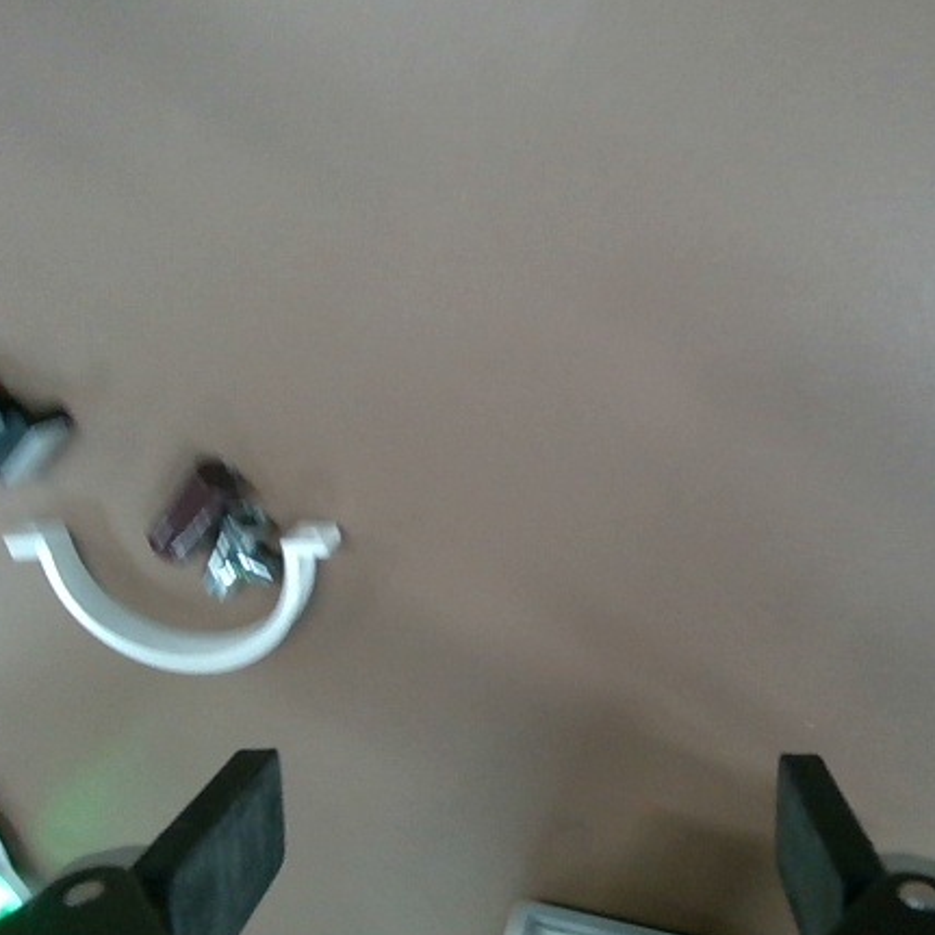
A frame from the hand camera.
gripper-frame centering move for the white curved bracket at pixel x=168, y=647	left by 25cm, then down by 7cm
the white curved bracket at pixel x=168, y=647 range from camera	53cm
